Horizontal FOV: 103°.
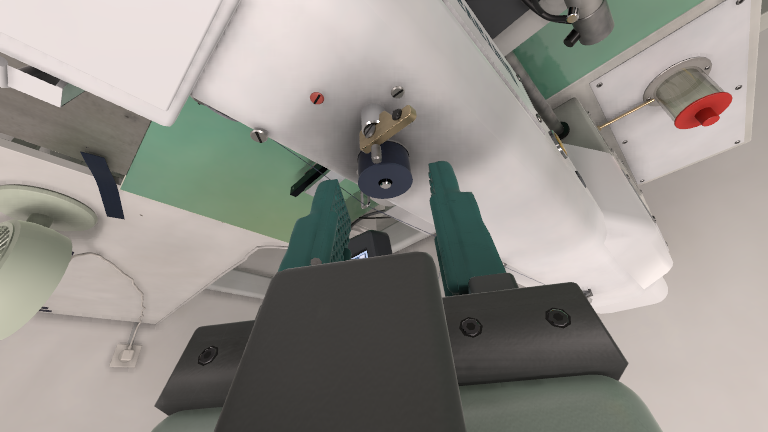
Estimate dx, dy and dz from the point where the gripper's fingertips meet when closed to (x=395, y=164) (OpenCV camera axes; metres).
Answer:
(0.004, -0.012, -0.017)

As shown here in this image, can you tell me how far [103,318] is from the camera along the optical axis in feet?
4.069

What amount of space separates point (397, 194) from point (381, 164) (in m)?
0.025

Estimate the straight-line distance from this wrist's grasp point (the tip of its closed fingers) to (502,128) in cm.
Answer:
7.3

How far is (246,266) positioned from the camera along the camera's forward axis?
5.792 feet

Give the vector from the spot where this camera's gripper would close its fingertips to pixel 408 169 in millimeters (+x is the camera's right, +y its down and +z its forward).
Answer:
(10, -11, -11)

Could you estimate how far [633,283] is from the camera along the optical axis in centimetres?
40.0

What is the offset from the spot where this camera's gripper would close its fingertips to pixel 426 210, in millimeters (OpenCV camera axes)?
(27, 7, 54)

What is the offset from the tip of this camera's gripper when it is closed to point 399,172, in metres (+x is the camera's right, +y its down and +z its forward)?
(0.006, -0.009, -0.012)

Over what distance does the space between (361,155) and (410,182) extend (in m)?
0.028

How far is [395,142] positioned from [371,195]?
0.097 ft

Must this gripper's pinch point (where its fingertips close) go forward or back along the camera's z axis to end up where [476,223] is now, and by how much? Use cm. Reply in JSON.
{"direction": "back", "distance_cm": 5.2}

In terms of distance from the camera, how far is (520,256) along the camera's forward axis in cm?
29.0

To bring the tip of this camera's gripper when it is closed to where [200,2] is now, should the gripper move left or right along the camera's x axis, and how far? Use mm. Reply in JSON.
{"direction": "left", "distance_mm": 57}

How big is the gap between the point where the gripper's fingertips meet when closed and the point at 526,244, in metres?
0.169

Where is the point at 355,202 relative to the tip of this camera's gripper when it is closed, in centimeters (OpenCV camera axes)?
(-6.2, -1.7, 49.5)

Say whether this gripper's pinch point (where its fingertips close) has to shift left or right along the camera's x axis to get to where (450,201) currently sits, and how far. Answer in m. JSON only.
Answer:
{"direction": "right", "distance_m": 0.024}

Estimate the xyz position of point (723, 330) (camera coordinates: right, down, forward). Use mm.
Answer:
(674, 227, 612)

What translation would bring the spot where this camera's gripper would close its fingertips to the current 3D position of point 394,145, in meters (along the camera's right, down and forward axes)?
(0.003, -0.023, -0.009)

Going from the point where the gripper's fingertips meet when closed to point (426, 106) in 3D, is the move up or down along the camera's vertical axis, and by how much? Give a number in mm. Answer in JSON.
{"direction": "up", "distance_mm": 38}
